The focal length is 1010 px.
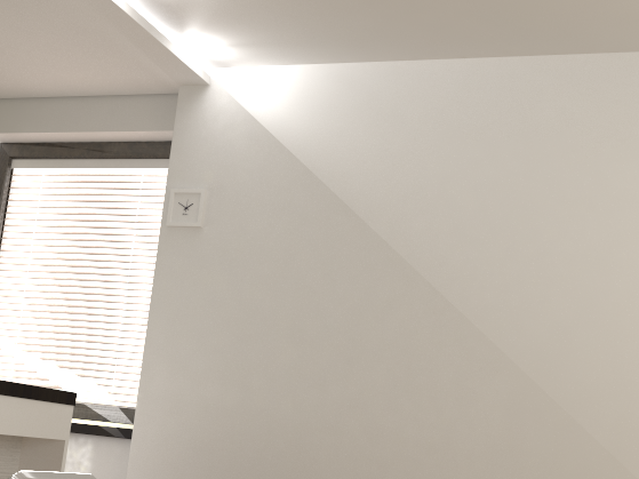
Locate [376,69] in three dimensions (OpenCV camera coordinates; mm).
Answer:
(257, -764, 4594)

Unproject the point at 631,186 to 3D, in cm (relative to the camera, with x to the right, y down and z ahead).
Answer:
(125, -21, 409)

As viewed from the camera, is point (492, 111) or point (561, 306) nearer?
point (561, 306)

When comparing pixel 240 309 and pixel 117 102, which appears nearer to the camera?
pixel 240 309

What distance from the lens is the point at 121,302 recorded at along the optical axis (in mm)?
5100

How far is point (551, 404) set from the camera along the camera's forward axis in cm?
399

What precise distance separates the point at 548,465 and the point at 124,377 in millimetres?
2159

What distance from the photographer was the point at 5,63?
16.0 ft

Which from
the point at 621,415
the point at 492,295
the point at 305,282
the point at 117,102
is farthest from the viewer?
the point at 117,102

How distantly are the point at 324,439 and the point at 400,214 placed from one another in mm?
1019

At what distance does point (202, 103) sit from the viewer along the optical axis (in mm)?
4860

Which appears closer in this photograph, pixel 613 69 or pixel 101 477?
pixel 613 69

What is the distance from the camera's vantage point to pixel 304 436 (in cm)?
430

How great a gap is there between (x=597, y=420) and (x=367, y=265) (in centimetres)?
115

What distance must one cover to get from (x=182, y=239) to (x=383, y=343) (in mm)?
1104

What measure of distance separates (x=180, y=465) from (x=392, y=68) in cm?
201

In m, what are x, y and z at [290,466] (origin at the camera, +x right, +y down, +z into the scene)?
(-0.12, 0.97, 4.29)

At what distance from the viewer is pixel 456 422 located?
4.10 metres

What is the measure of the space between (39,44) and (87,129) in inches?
27.2

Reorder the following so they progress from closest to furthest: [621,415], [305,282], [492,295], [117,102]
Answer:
[621,415] → [492,295] → [305,282] → [117,102]

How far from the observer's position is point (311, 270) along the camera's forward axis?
447cm

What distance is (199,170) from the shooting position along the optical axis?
4780 mm

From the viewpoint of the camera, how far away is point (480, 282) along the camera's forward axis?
420 centimetres
